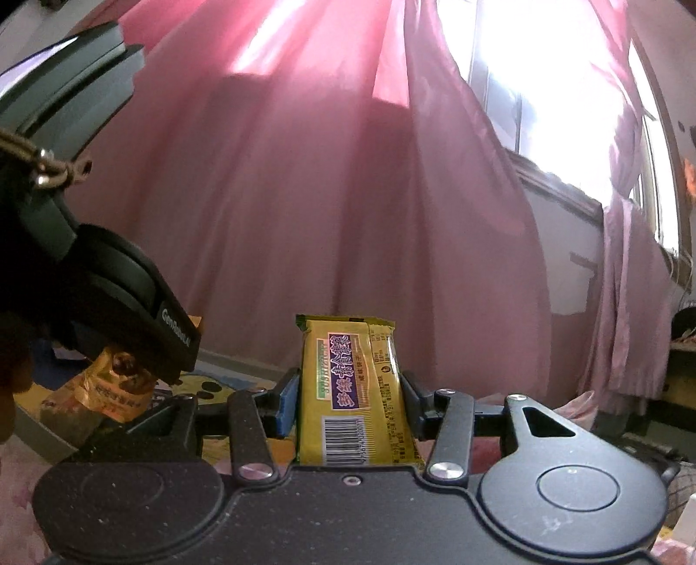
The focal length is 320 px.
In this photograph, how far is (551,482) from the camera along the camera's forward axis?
46 mm

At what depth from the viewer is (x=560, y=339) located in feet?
1.83

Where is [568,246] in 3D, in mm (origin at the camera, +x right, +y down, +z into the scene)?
(458, -113, 570)

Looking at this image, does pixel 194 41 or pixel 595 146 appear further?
pixel 595 146

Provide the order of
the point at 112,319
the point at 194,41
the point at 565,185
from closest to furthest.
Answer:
the point at 112,319 < the point at 194,41 < the point at 565,185

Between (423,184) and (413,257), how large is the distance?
14.6 cm

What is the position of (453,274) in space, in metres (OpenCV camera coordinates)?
(0.117, -0.029, 0.360)

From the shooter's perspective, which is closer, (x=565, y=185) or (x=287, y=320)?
(x=287, y=320)

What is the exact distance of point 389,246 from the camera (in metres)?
0.51

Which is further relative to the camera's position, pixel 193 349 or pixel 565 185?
pixel 565 185

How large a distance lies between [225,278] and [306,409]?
0.41 metres

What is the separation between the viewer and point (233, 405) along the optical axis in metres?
0.09

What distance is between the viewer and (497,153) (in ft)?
1.19

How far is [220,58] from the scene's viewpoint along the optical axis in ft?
1.57

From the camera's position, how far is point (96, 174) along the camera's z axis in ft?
1.25

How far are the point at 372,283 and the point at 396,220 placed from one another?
0.11 m

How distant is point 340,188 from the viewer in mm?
466

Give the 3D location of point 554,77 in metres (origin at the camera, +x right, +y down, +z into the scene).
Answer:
(0.576, -0.631, 0.623)

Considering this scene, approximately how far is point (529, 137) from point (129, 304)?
0.83 meters

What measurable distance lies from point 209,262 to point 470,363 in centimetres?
40.4

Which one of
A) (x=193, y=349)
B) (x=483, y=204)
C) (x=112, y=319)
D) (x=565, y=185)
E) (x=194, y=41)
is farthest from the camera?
(x=565, y=185)

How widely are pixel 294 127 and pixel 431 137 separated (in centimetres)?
21.9

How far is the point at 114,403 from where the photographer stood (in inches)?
6.00
